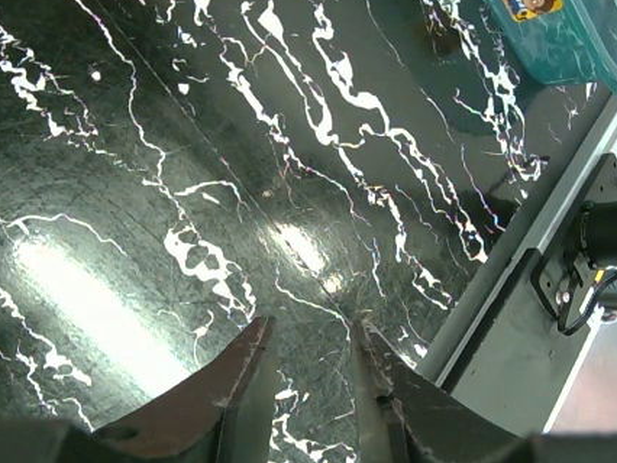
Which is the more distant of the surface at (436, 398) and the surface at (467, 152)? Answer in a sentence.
As for the surface at (436, 398) and the surface at (467, 152), the farther away is the surface at (467, 152).
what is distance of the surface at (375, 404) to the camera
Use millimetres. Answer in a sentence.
The camera's distance to the surface at (375, 404) comes out to 94 millimeters.
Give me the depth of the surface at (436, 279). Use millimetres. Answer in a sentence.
In camera coordinates, the surface at (436, 279) has a depth of 440 millimeters.
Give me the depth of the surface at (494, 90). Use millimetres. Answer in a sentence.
The z-distance from the camera to the surface at (494, 90) is 500 millimeters.
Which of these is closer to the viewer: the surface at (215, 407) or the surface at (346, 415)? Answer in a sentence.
The surface at (215, 407) and the surface at (346, 415) differ in depth, and the closer of them is the surface at (215, 407).
